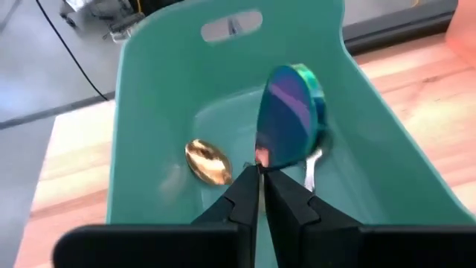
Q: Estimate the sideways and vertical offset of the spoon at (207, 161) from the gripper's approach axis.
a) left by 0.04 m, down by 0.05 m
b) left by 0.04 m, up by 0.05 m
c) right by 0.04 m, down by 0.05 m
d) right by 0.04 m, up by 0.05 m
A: a)
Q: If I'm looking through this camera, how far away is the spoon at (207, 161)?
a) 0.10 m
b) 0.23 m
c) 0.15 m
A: b)
